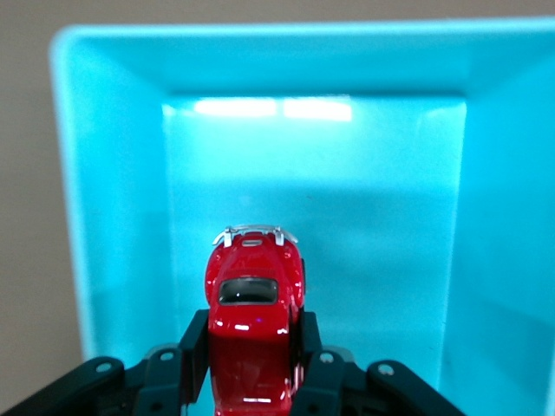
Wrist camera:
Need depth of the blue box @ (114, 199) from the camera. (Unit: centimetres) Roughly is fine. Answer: Approximately 19 centimetres.
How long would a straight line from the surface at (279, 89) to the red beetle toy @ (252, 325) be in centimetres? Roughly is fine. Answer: My estimate is 16 centimetres.
